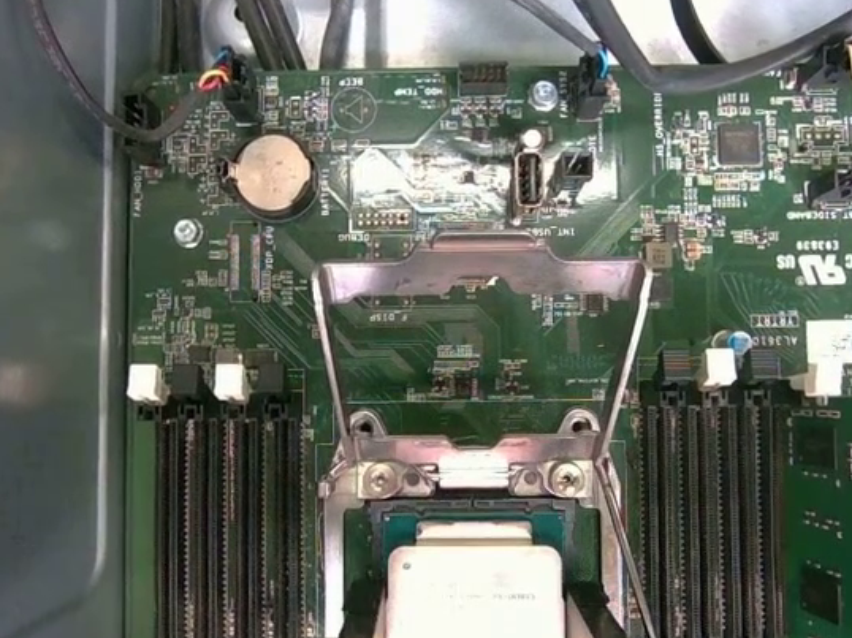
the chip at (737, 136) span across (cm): 1.1
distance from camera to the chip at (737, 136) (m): 0.165
